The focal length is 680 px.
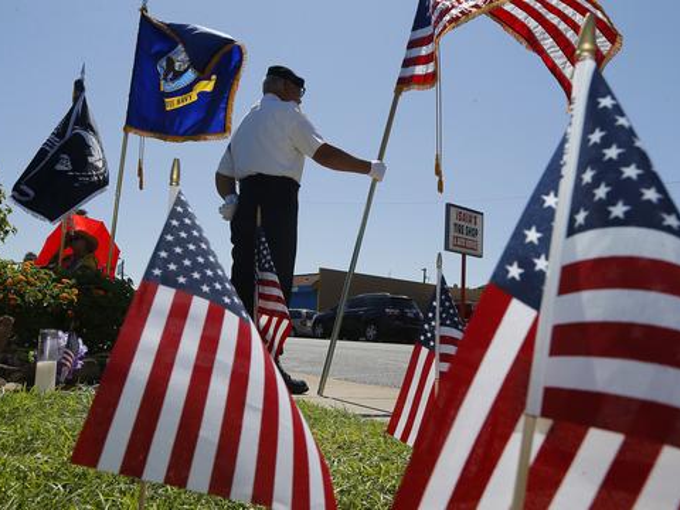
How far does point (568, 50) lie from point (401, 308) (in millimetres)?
18972

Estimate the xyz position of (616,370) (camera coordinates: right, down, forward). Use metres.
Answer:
(0.43, 0.18, 1.08)

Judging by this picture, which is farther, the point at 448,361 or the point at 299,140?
the point at 299,140

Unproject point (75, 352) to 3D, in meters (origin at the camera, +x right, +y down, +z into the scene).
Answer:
(-1.81, 0.67, 4.54)

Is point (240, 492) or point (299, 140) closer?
point (240, 492)

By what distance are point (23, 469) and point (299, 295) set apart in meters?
42.5

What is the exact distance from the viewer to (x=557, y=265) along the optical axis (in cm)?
109

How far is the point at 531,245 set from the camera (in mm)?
1289

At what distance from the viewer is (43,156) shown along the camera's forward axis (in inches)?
247

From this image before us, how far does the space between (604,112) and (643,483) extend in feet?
2.14

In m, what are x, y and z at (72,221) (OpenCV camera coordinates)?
(-3.03, -0.38, 7.50)

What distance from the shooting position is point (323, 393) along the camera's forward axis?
5.07 m

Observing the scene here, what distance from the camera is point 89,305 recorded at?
520cm

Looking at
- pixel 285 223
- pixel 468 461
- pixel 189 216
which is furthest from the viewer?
pixel 285 223

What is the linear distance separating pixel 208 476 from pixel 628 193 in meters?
1.00

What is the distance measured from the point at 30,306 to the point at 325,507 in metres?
4.09

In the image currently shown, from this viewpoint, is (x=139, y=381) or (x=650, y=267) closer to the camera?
(x=650, y=267)

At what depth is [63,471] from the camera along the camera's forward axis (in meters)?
2.13

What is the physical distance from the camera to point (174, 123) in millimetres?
5494

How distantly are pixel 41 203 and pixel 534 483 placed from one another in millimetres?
5795

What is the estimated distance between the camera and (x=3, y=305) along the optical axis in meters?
4.93

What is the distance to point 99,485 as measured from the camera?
207 cm

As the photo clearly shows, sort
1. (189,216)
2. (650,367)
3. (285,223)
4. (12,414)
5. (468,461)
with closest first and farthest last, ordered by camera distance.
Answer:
1. (650,367)
2. (468,461)
3. (189,216)
4. (12,414)
5. (285,223)
